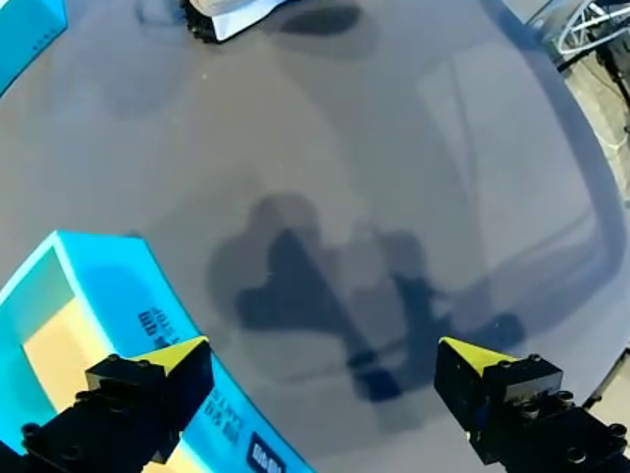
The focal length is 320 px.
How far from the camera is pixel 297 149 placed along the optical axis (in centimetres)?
32.4

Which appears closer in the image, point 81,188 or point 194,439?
point 194,439

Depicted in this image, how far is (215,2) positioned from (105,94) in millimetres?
187

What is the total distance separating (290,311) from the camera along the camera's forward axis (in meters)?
0.318

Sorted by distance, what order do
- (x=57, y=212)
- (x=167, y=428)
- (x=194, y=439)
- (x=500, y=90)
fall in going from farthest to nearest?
(x=500, y=90)
(x=57, y=212)
(x=194, y=439)
(x=167, y=428)

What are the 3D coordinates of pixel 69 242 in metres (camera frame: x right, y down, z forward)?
(-0.181, 0.006, 0.181)

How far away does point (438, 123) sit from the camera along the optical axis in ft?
1.094

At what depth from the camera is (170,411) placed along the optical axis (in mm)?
69

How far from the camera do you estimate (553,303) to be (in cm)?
33.6

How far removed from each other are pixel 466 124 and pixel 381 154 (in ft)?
0.400

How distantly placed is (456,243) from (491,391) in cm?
28.9

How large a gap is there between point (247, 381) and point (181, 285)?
0.124 metres

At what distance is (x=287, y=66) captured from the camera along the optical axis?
0.327 m

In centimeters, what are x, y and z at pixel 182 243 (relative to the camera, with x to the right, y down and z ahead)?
(-14.0, 0.9, 31.4)

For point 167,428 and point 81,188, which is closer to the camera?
point 167,428

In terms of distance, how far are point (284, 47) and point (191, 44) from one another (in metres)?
0.120

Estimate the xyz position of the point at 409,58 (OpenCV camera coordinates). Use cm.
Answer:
(11.7, -22.0, 33.5)

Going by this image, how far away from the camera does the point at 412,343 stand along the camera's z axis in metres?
0.324

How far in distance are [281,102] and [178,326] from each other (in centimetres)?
25.8

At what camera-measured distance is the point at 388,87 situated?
1.089 ft

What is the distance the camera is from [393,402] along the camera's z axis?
32.1 cm

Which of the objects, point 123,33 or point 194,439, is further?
point 123,33

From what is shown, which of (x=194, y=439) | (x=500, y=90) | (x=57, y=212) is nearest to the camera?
(x=194, y=439)
